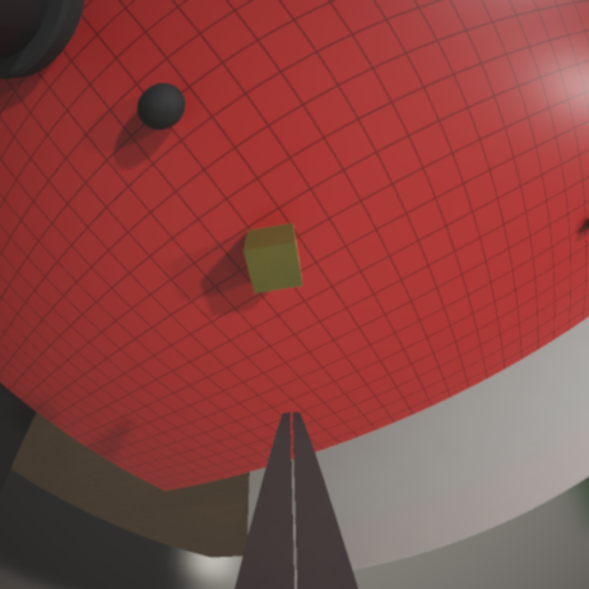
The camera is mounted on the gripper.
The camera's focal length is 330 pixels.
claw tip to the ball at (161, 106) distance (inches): 6
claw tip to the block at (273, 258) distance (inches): 4
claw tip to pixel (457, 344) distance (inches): 9
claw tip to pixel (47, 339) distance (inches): 11
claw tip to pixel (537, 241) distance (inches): 10
